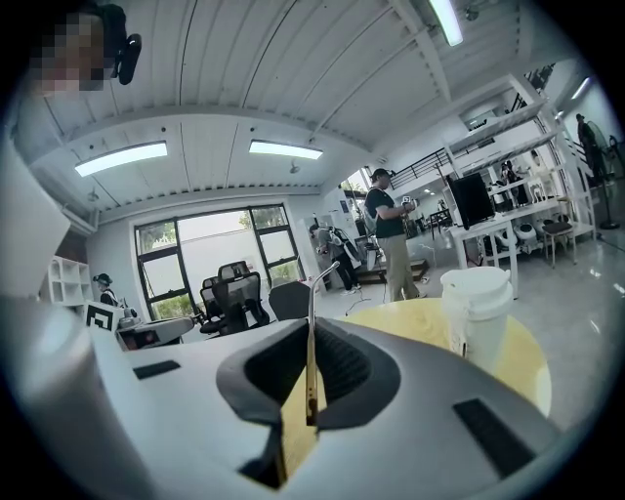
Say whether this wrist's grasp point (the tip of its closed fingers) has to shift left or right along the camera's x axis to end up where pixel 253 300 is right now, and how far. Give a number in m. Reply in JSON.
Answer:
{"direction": "left", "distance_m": 0.618}

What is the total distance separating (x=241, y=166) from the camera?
2.272m

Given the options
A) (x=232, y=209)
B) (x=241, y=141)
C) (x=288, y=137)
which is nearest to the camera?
(x=241, y=141)

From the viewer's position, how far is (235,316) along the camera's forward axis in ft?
4.227

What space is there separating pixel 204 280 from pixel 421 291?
3359 millimetres

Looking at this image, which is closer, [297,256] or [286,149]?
[286,149]

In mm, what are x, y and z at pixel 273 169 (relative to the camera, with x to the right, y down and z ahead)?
(-762, -1578, 2703)

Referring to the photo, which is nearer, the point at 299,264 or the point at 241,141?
the point at 241,141

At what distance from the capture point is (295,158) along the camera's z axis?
8.430 feet

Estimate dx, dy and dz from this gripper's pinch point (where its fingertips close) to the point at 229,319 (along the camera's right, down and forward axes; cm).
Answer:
(-79.8, 65.3, 115.0)

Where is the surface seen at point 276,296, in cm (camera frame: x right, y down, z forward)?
(-33.1, 45.7, 133.5)

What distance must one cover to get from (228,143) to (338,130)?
5.830 ft

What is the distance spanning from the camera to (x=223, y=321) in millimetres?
1353

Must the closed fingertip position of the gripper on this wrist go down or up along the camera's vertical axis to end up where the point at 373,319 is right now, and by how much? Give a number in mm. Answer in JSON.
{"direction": "down", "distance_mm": 189}

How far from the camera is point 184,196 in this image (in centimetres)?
220.6

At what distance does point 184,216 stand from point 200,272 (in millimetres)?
1240

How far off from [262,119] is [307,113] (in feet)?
2.232

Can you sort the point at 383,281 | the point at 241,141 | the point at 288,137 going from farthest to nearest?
the point at 383,281 → the point at 288,137 → the point at 241,141

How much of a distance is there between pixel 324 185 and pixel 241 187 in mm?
2232

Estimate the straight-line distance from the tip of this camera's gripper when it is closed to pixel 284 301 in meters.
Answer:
1.354

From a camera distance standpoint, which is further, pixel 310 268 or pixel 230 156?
pixel 310 268

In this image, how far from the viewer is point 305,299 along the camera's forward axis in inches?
54.82

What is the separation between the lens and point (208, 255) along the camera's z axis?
2639mm

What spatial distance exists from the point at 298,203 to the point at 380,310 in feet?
11.831

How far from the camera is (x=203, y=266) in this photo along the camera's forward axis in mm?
2542

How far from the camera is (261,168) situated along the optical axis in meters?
2.532

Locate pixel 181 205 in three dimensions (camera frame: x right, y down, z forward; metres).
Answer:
(-2.531, -0.824, 2.241)
